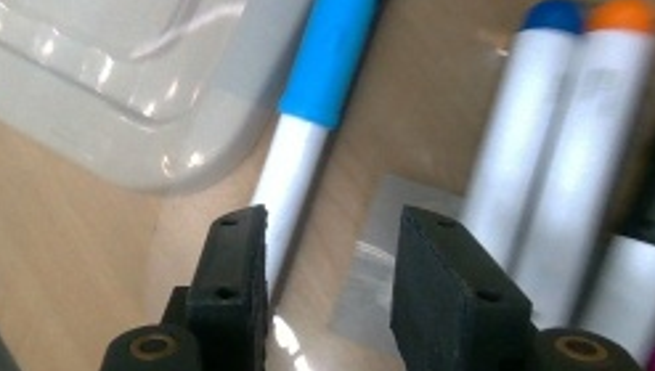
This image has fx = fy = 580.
(1) I'm checking: point (x=401, y=144) further than 300mm from the camera? Answer yes or no.
Solution: No.
(2) If I'm looking through this camera, how far away is point (x=266, y=120) (mm)? Use a full sentence.
Solution: The camera is separated from point (x=266, y=120) by 177mm.
(3) What's the camera's distance to point (x=436, y=160) (mm)? Use a full sentence.
Solution: The camera is separated from point (x=436, y=160) by 171mm.
(4) Depth to point (x=356, y=139), please. [mm] Use a full sentence.
Solution: The camera sees point (x=356, y=139) at a depth of 176mm.
(5) Tell me the distance from the viewpoint to point (x=173, y=104). [mm] Use a full sentence.
Solution: The camera sees point (x=173, y=104) at a depth of 182mm.
